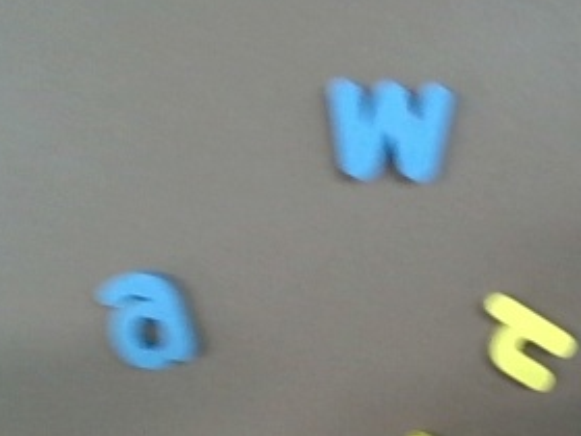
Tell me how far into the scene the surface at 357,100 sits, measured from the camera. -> 26.8 centimeters
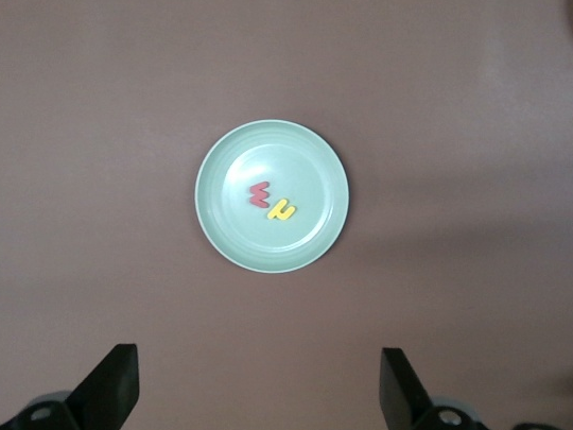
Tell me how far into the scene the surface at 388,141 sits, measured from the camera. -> 54.4 centimeters
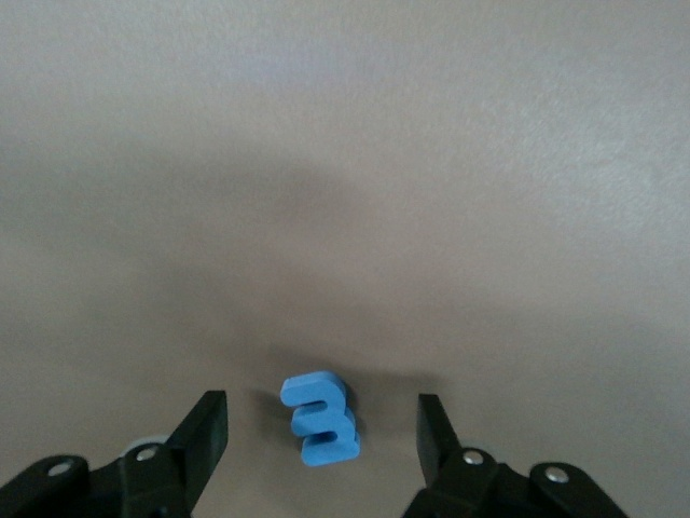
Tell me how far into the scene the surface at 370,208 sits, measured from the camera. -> 14.8 centimeters
